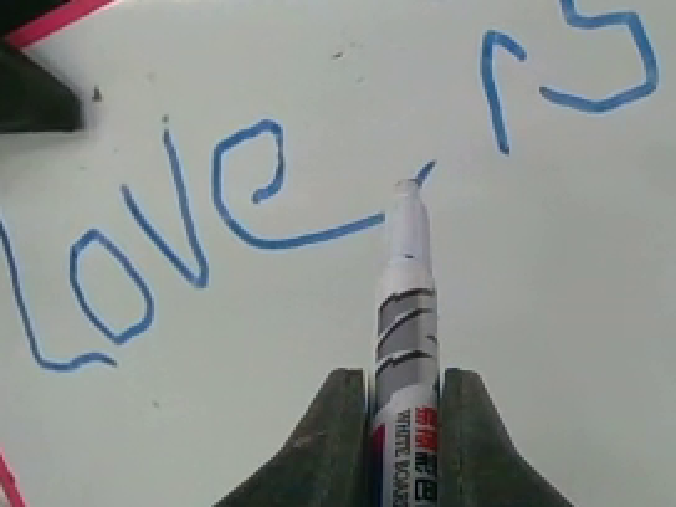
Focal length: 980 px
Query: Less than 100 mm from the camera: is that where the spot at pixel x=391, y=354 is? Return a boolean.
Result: False
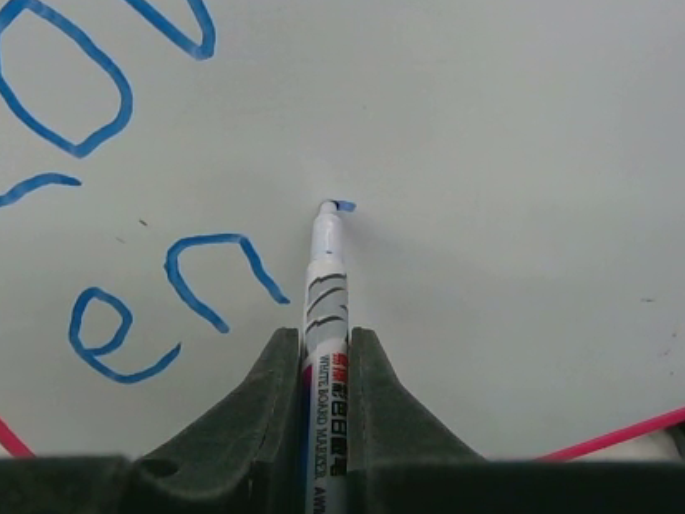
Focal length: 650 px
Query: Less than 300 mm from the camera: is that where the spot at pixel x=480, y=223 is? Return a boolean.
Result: True
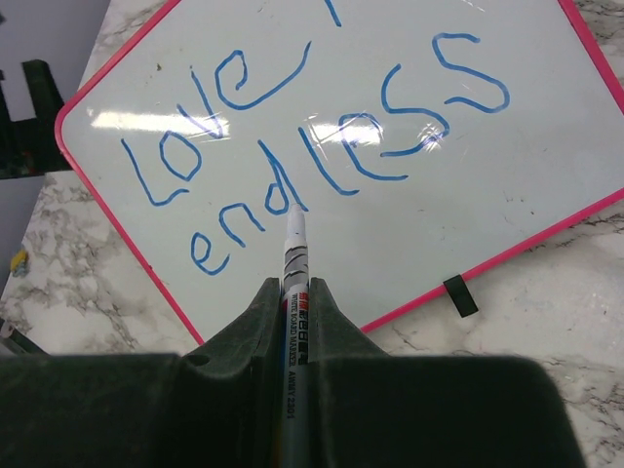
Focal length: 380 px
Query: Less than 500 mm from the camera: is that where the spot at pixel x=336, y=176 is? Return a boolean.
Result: True
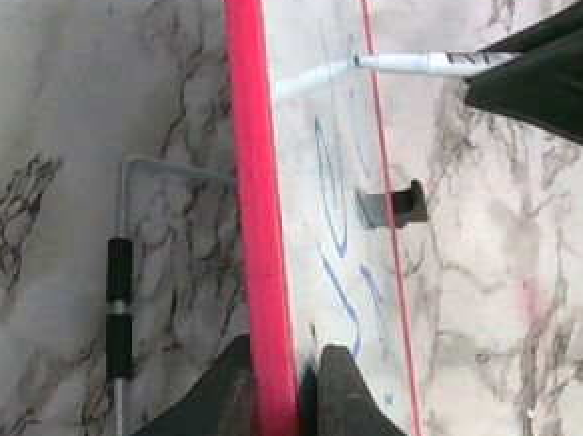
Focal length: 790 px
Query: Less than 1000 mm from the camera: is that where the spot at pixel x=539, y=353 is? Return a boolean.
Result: True
